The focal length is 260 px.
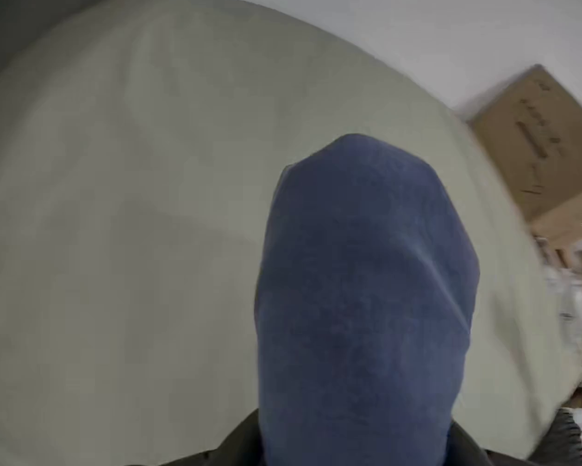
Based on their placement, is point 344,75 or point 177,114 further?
point 344,75

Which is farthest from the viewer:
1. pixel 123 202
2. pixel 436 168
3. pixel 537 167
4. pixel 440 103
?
pixel 440 103

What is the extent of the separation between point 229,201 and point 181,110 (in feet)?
0.47

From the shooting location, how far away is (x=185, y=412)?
0.14 m

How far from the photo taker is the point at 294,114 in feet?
1.18

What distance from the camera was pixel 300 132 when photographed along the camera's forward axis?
1.116 feet

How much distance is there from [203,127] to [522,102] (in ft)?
4.07

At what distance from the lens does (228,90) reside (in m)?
0.33

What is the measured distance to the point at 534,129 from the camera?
69.7 centimetres

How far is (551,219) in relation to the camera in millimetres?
631

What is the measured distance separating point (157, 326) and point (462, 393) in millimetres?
321

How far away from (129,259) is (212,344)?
0.298 ft

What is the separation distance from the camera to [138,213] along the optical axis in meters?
0.20

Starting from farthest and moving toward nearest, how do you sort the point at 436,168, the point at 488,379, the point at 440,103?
1. the point at 440,103
2. the point at 436,168
3. the point at 488,379

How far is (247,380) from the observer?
16.7 centimetres

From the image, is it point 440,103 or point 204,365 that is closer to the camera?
point 204,365

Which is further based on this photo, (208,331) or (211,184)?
(211,184)

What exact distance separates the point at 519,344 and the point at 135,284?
0.56 meters

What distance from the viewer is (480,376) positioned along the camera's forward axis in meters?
0.24

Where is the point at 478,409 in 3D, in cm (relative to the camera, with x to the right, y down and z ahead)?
(22.5, 21.5, 21.4)

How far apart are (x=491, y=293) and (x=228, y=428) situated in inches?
16.98

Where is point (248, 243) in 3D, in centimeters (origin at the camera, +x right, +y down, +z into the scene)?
(-3.6, 0.9, 22.7)

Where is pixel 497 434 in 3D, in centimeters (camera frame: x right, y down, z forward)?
(26.8, 26.8, 20.1)
